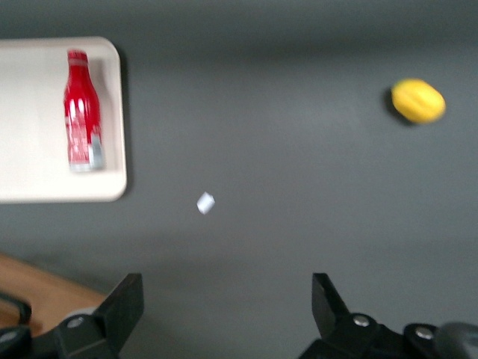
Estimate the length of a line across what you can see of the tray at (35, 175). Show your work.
Actual size ≈ 28.3 cm
Opposite edges: (61, 38), (63, 201)
Size in the image = √((63 - 61)² + (201 - 38)²) = 163 px
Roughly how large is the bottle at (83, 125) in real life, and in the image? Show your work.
Actual size ≈ 19.7 cm
Opposite edges: (77, 49), (87, 170)
Size in the image = √((87 - 77)² + (170 - 49)²) = 121 px
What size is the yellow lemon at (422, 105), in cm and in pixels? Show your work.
Actual size ≈ 8.4 cm
Opposite edges: (399, 82), (436, 119)
Size in the image = √((436 - 399)² + (119 - 82)²) = 52 px
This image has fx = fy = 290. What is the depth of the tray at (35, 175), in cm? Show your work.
Distance from the camera = focal length × actual size / size in the image = 290 × 28.3 / 163 = 50.3 cm
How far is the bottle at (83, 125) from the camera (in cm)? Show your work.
Distance from the camera = focal length × actual size / size in the image = 290 × 19.7 / 121 = 47.2 cm
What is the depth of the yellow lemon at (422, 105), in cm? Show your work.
Distance from the camera = focal length × actual size / size in the image = 290 × 8.4 / 52 = 46.8 cm
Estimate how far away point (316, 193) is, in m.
0.503
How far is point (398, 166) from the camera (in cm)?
50.0
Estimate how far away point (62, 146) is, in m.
0.501
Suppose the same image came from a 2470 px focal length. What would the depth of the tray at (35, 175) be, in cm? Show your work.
Distance from the camera = focal length × actual size / size in the image = 2470 × 28.3 / 163 = 428.8 cm
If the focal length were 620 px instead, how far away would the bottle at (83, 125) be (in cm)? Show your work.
Distance from the camera = focal length × actual size / size in the image = 620 × 19.7 / 121 = 100.9 cm
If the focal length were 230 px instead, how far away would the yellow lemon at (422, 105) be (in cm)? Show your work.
Distance from the camera = focal length × actual size / size in the image = 230 × 8.4 / 52 = 37.2 cm
